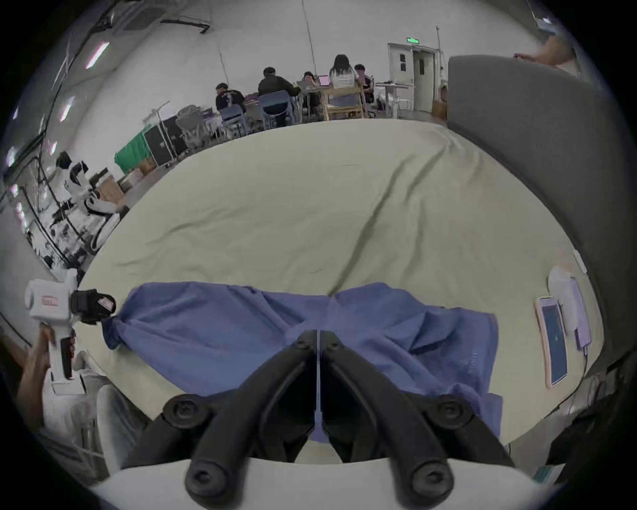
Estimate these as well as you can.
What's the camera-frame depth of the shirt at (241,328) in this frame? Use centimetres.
21.9
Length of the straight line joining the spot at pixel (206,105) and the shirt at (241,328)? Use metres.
6.429
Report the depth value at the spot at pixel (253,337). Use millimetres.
209
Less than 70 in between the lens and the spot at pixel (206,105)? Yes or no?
No
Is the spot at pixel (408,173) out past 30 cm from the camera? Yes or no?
Yes
